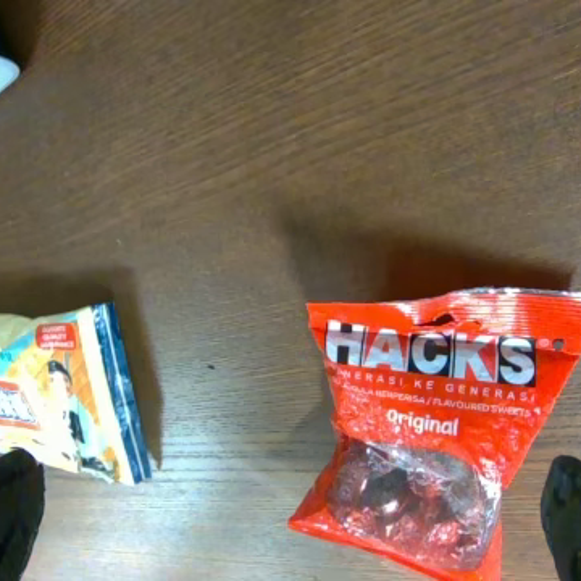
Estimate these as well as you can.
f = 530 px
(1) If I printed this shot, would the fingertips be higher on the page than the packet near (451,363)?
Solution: No.
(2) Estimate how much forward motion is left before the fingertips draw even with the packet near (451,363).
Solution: That'd be 4 inches.
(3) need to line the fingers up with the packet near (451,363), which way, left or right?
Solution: Right.
